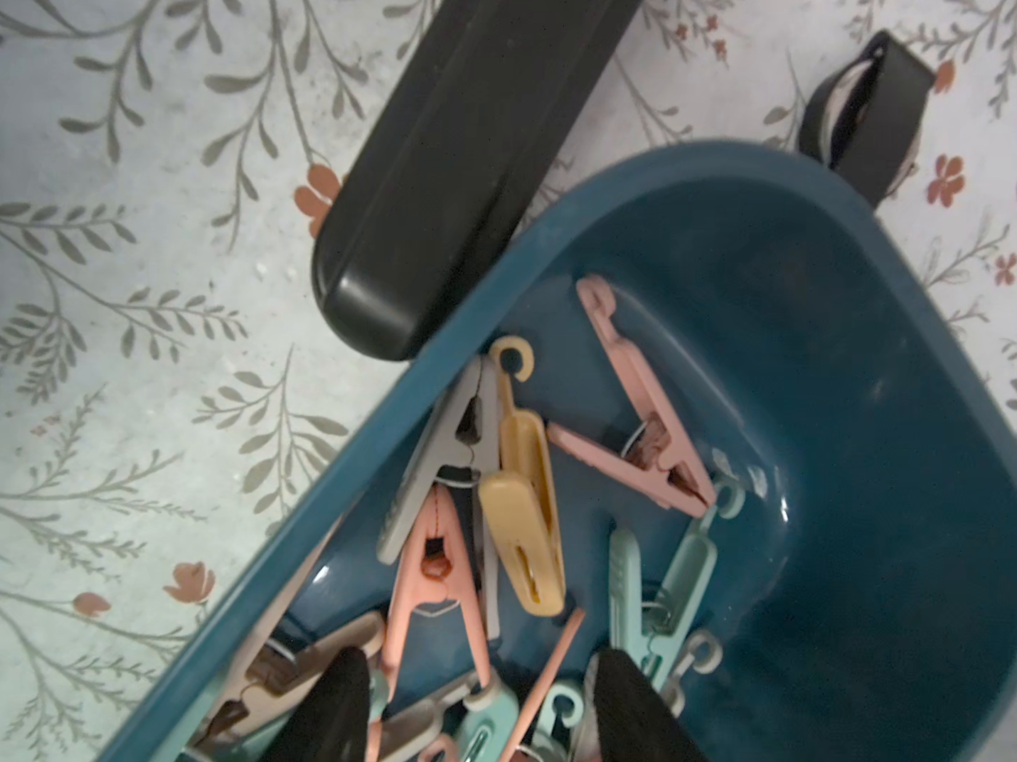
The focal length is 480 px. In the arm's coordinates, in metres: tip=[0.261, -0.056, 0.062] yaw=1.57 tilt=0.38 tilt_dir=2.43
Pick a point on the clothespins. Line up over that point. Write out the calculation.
Clothespins: at (440, 573)
Where the gripper would land: (450, 576)
Error right in the picture: about -0.002 m
Error up in the picture: about 0.000 m
Picture right, in the arm's axes = (cos(yaw), sin(yaw)) = (cos(1.57), sin(1.57)) = (0.001, 1.000)
Picture up, in the arm's axes = (-sin(yaw), cos(yaw)) = (-1.000, 0.001)
Move = error right * picture right + error up * picture up = -0.002 * (0.001, 1.000) + 0.000 * (-1.000, 0.001) = (0.000, -0.002) m
Goal = tip + move = (0.261, -0.056) + (0.000, -0.002) = (0.261, -0.058) m
Distance to move = sqrt(0.000^2 + (-0.002)^2) = 0.002 m
Lined up already (within 0.02 m)? 0.002 < 0.02, so yes
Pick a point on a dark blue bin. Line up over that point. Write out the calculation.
Dark blue bin: at (876, 402)
Where the gripper would land: (450, 576)
Error right in the picture: about 0.101 m
Error up in the picture: about 0.048 m
Picture right, in the arm's axes = (cos(yaw), sin(yaw)) = (cos(1.57), sin(1.57)) = (0.001, 1.000)
Picture up, in the arm's axes = (-sin(yaw), cos(yaw)) = (-1.000, 0.001)
Move = error right * picture right + error up * picture up = 0.101 * (0.001, 1.000) + 0.048 * (-1.000, 0.001) = (-0.048, 0.101) m
Goal = tip + move = (0.261, -0.056) + (-0.048, 0.101) = (0.213, 0.045) m
Distance to move = sqrt((-0.048)^2 + 0.101^2) = 0.112 m
Lined up already (within 0.02 m)? 0.112 >= 0.02, so no
